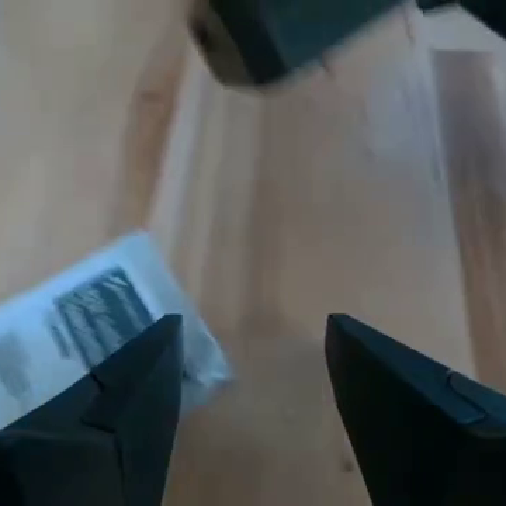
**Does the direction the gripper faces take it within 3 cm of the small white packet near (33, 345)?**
No

